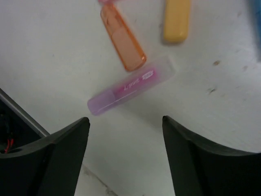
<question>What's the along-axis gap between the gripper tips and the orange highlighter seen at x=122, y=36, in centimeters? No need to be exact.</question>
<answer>9 cm</answer>
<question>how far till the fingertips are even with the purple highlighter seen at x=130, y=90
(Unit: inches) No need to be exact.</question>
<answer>2 in</answer>
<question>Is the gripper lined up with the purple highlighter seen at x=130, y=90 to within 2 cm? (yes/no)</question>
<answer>yes</answer>
